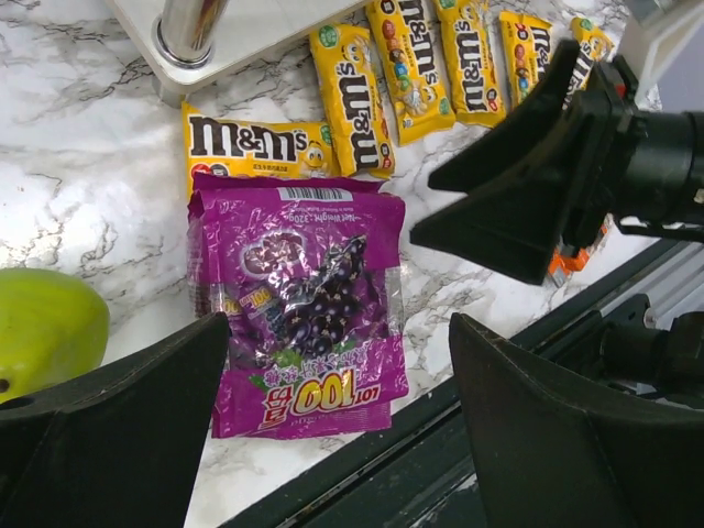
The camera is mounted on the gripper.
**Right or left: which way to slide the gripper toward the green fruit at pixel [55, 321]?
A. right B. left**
B.

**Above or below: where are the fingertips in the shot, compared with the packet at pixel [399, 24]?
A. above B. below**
B.

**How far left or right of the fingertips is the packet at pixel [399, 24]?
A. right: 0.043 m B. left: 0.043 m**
A.

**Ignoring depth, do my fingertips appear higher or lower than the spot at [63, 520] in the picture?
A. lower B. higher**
B.

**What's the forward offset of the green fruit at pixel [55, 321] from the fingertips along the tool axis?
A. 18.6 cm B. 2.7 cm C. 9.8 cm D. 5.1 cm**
B.

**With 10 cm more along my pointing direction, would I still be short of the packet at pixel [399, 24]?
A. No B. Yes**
B.

